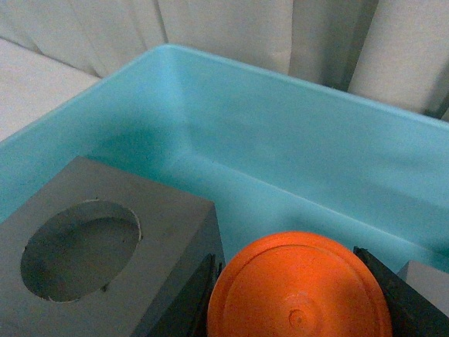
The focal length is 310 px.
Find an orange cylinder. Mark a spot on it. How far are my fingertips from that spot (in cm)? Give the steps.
Where the fingertips would meet: at (271, 258), depth ≈ 10.0 cm
Orange cylinder: at (301, 307), depth ≈ 7.8 cm
Forward = object depth - fingertip depth = 7.8 - 10.0 = -2.2 cm
Right of the fingertips ≈ 0.6 cm
Down from the fingertips ≈ 0.8 cm
Total distance = √(forward² + right² + down²) = √((-2.2)² + 0.6² + 0.8²) = 2.4 cm
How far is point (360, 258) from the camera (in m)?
0.091
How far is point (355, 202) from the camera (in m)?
0.240
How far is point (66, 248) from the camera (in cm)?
14.7
